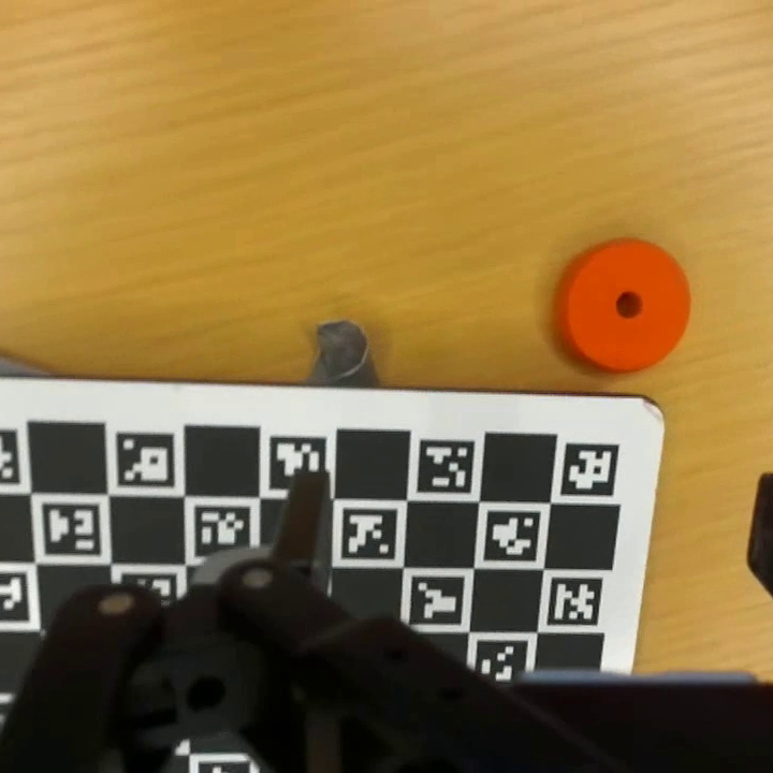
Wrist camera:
1. how wide would u say the orange disc near (624,286) is
3.7 centimeters
